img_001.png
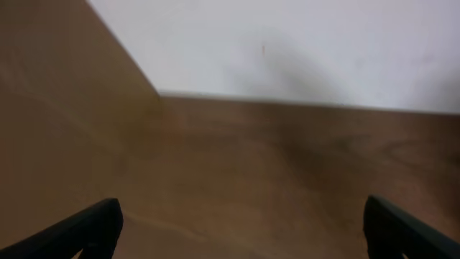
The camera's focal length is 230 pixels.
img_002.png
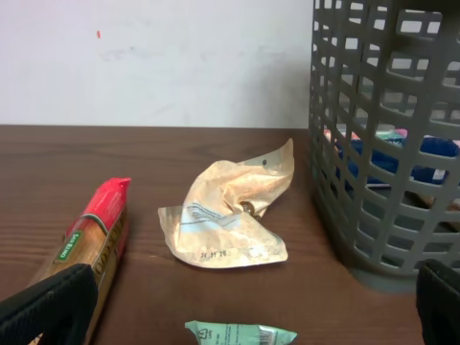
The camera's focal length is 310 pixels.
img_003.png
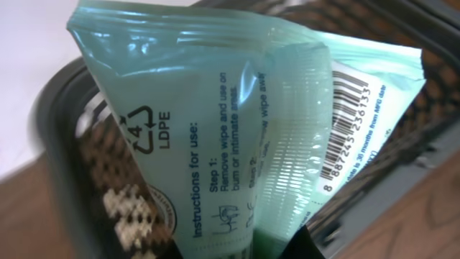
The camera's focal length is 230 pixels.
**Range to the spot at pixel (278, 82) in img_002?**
583 mm

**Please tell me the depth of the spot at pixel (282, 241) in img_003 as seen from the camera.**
64 mm

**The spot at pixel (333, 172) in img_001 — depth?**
472 mm

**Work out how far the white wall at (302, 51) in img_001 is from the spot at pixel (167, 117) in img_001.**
393 mm

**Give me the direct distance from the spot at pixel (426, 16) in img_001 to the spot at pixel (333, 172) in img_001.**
296 mm

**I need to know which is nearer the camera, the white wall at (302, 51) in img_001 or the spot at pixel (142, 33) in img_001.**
the white wall at (302, 51) in img_001

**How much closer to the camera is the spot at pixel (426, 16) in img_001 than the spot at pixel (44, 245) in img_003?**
113 mm

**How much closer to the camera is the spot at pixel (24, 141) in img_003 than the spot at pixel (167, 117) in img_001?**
192 mm

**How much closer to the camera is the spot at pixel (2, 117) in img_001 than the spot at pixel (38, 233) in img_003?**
94 mm

